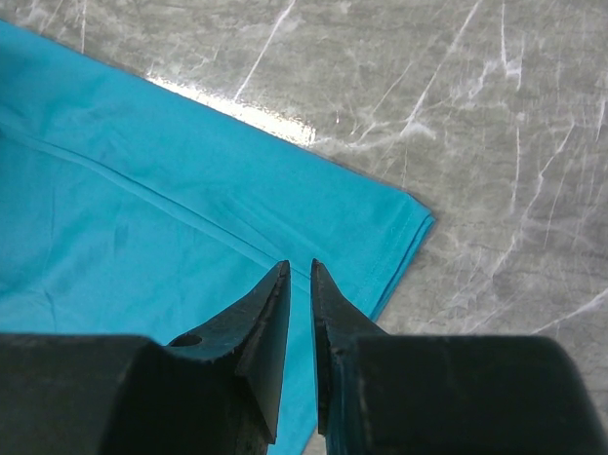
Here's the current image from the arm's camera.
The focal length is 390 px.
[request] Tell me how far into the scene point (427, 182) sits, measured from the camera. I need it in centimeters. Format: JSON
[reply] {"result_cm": 26.5}
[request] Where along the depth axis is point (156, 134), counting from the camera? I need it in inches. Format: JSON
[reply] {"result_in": 12.1}
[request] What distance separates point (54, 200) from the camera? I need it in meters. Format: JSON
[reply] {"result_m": 0.339}
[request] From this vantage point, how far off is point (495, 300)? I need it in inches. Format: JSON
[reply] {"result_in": 10.5}
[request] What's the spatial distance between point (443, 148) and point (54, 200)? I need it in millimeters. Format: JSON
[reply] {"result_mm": 326}
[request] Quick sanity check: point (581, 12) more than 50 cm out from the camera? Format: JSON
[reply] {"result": false}
